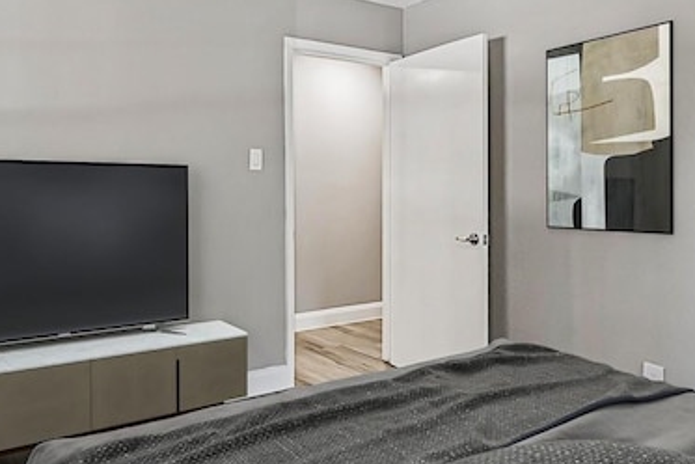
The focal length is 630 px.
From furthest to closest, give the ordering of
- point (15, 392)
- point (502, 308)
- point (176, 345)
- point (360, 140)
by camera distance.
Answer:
point (360, 140) → point (502, 308) → point (176, 345) → point (15, 392)

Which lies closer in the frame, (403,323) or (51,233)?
(51,233)

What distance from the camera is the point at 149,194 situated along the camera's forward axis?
123 inches

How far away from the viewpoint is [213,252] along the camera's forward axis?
3.58 meters

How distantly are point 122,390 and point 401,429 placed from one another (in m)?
1.75

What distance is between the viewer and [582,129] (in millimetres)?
3437

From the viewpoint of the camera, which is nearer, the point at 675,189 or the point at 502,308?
the point at 675,189

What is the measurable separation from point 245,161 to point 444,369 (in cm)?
212

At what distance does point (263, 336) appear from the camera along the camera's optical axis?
384 centimetres

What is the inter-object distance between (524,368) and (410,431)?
0.69 metres

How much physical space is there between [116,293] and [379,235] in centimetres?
351

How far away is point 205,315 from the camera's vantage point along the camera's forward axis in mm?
3563

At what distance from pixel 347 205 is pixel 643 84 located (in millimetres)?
3165

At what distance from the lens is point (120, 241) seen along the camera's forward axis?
3027 mm

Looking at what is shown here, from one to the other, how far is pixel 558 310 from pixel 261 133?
77.7 inches

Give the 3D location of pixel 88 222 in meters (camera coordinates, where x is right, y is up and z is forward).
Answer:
(-1.26, 0.04, 2.92)

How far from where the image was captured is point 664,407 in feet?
5.79

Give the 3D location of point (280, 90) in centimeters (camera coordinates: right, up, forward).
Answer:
(-43, 88, 385)

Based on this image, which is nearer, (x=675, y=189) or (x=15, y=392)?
(x=15, y=392)

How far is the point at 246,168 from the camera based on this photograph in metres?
3.72

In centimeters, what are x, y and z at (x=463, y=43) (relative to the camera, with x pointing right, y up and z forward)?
(67, 111, 378)

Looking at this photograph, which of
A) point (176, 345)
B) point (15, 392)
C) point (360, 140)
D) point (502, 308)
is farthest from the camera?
point (360, 140)

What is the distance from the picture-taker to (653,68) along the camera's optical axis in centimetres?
315
